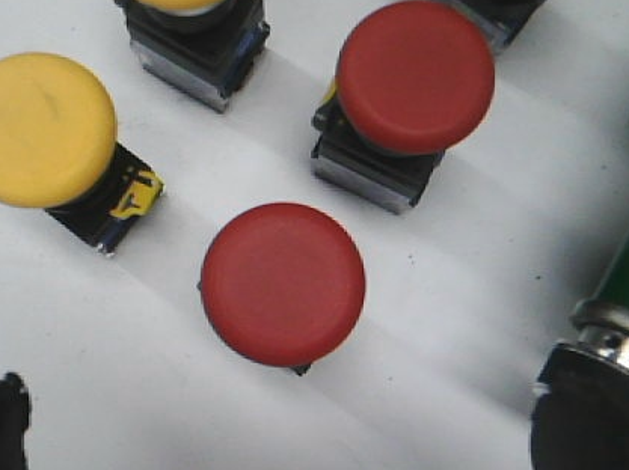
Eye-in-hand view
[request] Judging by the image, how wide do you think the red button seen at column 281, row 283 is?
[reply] 37mm
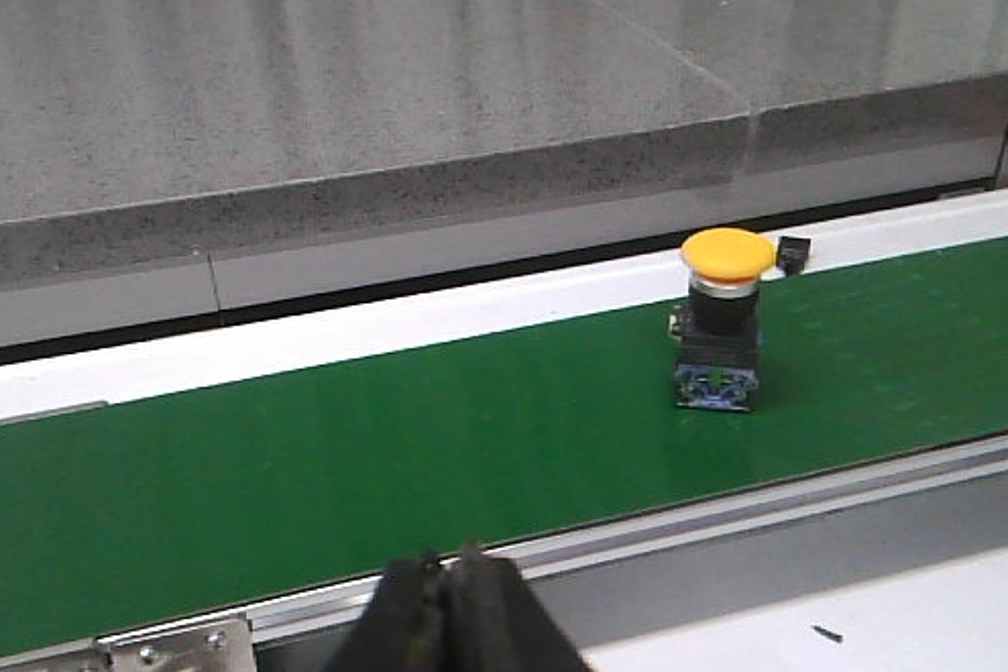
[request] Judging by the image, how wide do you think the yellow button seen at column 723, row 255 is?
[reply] 38mm
